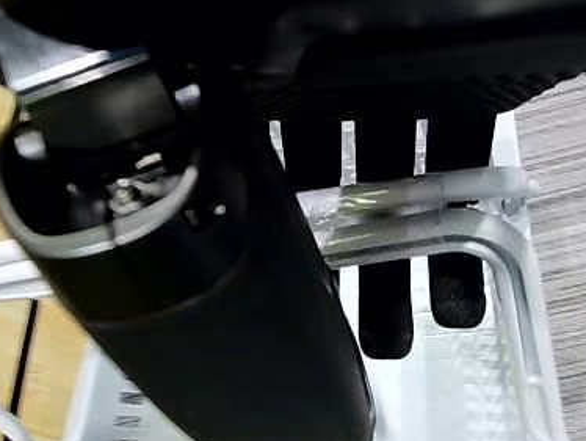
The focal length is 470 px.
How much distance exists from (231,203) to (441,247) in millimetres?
49

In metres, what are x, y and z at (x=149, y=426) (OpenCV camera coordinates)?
(-0.086, 0.125, 0.290)

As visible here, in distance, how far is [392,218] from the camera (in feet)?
0.291

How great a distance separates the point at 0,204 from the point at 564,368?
2.113ft

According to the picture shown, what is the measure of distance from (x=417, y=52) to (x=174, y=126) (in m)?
0.029

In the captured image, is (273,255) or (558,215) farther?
(558,215)

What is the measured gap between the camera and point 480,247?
3.51 inches

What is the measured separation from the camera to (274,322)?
0.065 m

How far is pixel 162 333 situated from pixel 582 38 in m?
0.060

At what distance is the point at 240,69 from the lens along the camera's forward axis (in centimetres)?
5.6

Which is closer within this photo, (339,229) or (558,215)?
(339,229)

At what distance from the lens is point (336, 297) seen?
0.076 meters

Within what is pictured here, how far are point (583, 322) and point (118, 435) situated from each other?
56.6 centimetres

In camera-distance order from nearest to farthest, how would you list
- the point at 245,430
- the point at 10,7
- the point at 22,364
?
the point at 10,7 → the point at 245,430 → the point at 22,364

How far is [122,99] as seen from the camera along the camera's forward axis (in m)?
0.058

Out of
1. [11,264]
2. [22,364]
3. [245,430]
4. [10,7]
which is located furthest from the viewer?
[22,364]

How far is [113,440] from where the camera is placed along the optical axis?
271mm

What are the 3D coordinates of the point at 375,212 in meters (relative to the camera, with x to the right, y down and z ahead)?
(0.016, -0.001, 0.088)

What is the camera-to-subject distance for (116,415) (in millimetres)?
275

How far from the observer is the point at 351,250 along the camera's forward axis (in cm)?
9.0

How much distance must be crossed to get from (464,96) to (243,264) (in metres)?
0.041

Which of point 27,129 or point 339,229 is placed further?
point 339,229

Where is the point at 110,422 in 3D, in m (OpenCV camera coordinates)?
(-0.102, 0.115, 0.271)
